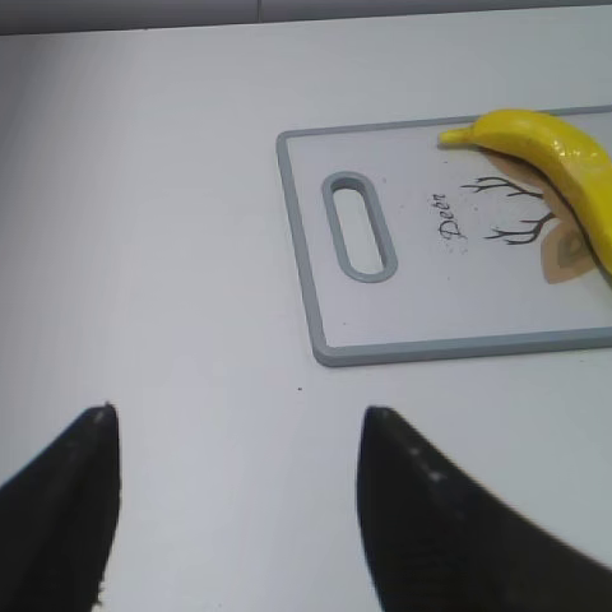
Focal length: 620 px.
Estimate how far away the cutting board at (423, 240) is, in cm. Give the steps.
True span ≈ 20.0 cm
Endpoints: (295, 250), (579, 228)
Span in pixels = sqrt((579 - 295)^2 + (250 - 228)^2) = 285 px
Distance = focal length * true span / span in pixels = 620 * 20.0 / 285 = 43.5 cm
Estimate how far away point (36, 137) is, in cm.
55.1
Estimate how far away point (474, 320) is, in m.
0.400
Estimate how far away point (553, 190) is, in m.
0.471
